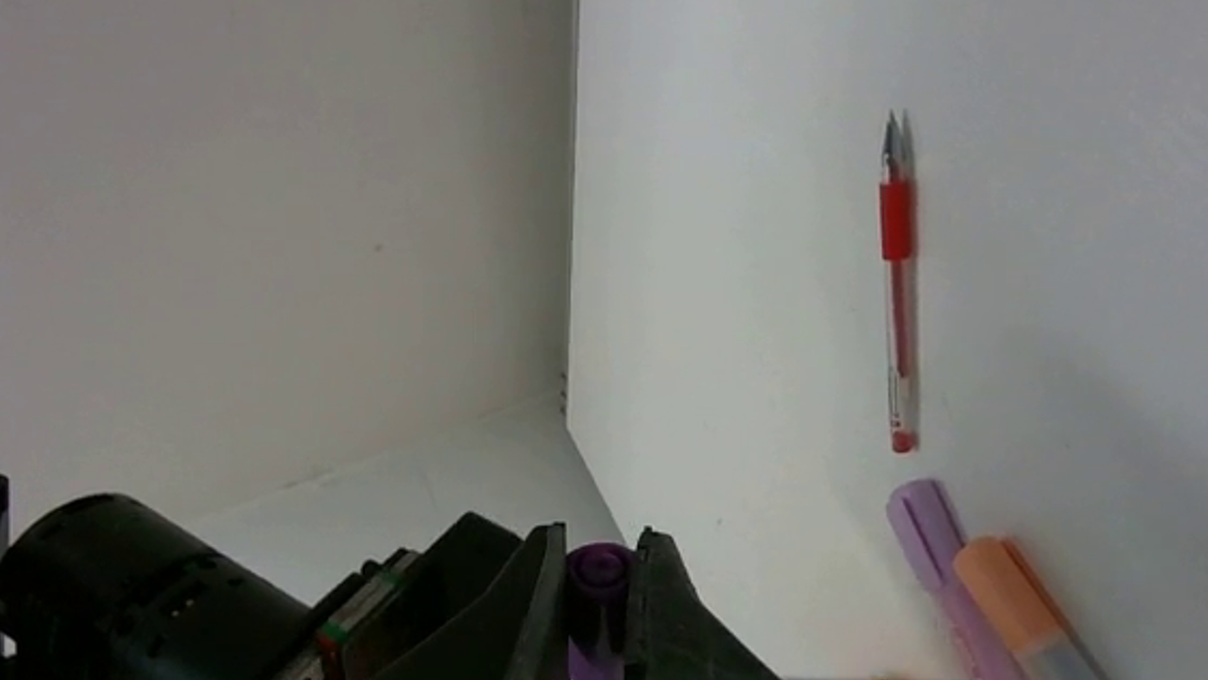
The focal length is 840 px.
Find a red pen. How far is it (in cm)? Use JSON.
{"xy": [897, 194], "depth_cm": 31.5}
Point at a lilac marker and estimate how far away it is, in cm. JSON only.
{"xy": [921, 520], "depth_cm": 35.1}
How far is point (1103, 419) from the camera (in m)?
0.266
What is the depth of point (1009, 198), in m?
0.275
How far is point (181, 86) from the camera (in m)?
0.582
